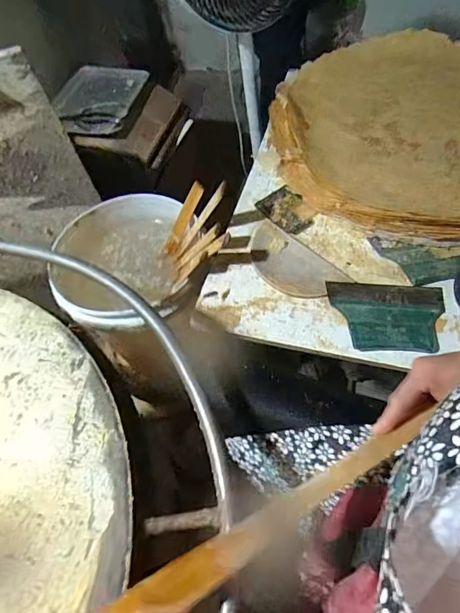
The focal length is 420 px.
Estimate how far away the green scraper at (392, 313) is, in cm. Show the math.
Edge pixels: (328, 299), (444, 307)
True size ≈ 19.0 cm
Size in pixels = √((444 - 328)² + (307 - 299)²) = 116 px
Distance from the camera = focal length × true size / size in pixels = 420 × 19.0 / 116 = 68.8 cm
